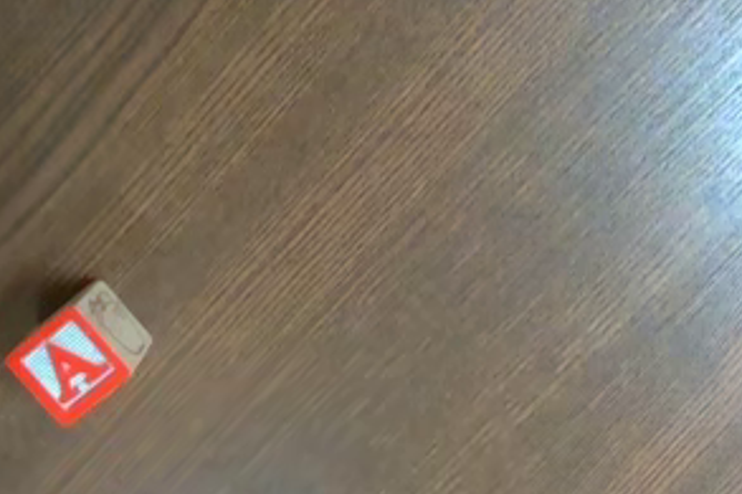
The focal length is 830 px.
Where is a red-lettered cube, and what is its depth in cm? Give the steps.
Pixel: (74, 361)
Endpoints: (34, 397), (129, 314)
Apparent span = √((129 − 34)² + (397 − 314)²) = 126 px
Real span ≈ 3.9 cm
Depth = focal length × real span / apparent span = 830 × 3.9 / 126 = 25.7 cm
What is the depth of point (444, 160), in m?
0.29
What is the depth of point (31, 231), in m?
0.29
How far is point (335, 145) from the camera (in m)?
0.29
